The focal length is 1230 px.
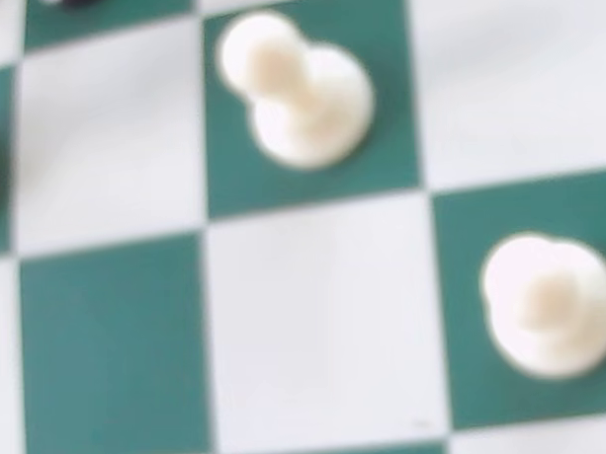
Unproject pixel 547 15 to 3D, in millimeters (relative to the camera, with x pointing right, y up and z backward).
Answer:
(38, 34, -190)

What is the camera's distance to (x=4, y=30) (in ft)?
0.74

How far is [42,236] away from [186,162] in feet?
0.10

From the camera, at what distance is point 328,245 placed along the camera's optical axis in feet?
0.63

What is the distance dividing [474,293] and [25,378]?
8.0 cm

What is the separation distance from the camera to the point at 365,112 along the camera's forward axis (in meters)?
0.19

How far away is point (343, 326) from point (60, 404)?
0.171ft

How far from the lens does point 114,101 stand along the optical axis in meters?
0.21

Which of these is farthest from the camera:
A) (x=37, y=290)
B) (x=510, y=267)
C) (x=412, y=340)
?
(x=37, y=290)

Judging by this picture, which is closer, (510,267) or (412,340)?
(510,267)

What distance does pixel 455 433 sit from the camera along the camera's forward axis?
0.589ft

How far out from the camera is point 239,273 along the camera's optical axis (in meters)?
0.20

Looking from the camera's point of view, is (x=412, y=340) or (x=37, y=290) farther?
(x=37, y=290)

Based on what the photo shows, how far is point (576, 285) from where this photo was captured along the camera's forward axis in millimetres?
164

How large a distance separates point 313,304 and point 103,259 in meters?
0.04

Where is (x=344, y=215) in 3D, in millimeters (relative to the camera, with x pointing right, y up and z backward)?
(7, 2, -193)

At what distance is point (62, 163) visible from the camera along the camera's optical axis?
21.4 cm

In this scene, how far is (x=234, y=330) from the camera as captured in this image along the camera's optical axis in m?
0.20

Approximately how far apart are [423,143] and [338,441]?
48mm

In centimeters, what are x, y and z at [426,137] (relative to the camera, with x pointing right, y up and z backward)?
(1.9, 1.4, -19.2)

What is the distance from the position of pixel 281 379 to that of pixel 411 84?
2.02 inches

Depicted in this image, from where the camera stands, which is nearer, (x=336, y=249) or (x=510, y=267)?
(x=510, y=267)

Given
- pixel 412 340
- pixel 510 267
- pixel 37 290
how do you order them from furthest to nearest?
pixel 37 290
pixel 412 340
pixel 510 267
